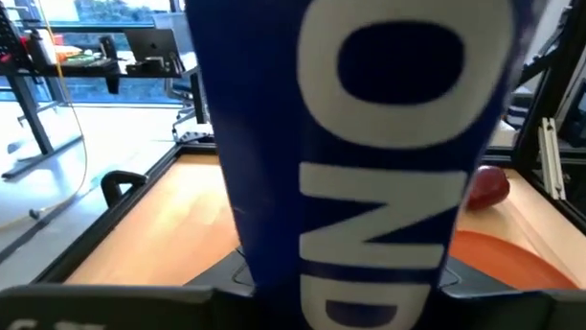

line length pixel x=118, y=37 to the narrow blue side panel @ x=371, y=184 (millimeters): 2997
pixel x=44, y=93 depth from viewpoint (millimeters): 3302
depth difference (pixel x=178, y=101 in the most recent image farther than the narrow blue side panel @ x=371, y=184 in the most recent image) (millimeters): 3373
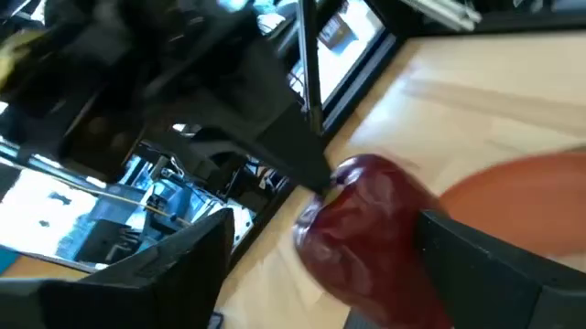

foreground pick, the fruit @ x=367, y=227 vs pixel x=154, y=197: fruit @ x=367, y=227
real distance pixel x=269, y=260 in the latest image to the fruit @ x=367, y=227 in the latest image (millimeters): 348
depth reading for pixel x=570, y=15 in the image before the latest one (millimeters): 489
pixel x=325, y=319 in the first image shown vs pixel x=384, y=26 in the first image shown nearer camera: pixel x=384, y=26 in the first image shown
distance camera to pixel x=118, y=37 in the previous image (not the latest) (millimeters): 2489
